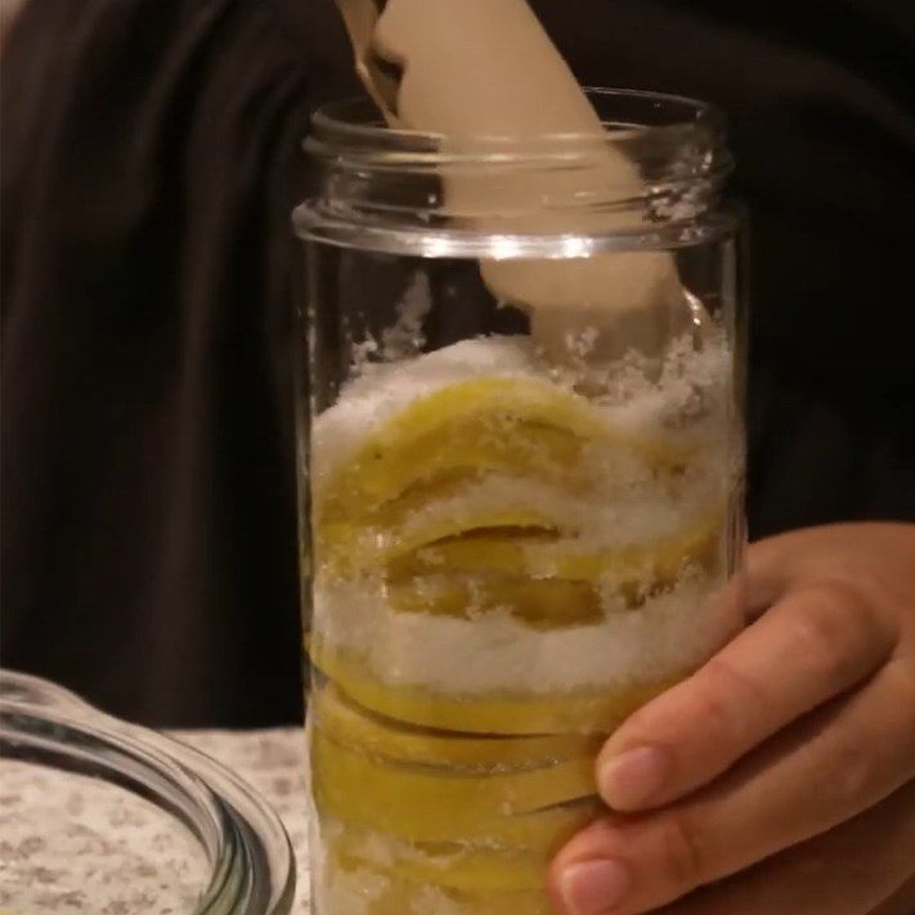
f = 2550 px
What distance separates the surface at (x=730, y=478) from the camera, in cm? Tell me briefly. The camera is 50.1 cm from the surface at (x=730, y=478).
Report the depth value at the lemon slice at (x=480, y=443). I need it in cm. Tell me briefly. It's roughly 47.2 cm from the lens.
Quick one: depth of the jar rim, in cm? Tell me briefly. Roughly 47.6 cm from the viewpoint.
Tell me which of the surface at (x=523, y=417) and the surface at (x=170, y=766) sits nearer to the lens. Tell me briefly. The closer one is the surface at (x=523, y=417).
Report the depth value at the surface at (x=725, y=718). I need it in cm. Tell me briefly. 48.8 cm, roughly.
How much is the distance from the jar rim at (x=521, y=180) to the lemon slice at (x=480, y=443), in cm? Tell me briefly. Approximately 5.0 cm.
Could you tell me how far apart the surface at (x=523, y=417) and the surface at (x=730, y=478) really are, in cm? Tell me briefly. Estimated: 5.2 cm.
